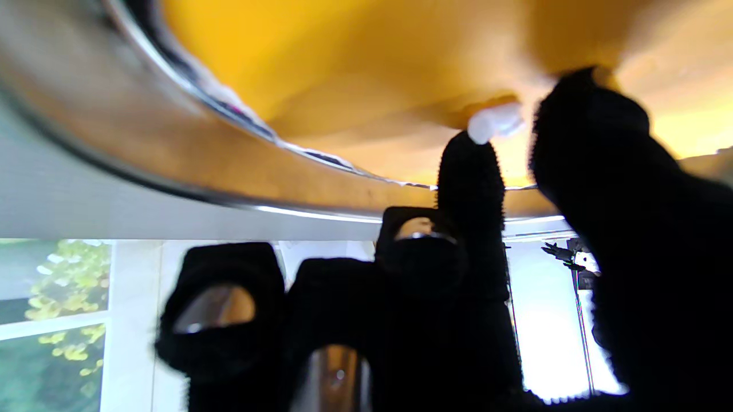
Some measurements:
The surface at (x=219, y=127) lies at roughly 0.069m from the camera.
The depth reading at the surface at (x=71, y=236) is 0.261m.
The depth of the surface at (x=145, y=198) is 0.156m.
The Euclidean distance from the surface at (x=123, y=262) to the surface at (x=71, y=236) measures 0.076m.
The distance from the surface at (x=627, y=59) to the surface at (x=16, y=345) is 0.434m.
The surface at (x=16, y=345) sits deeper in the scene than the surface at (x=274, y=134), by 0.173m.
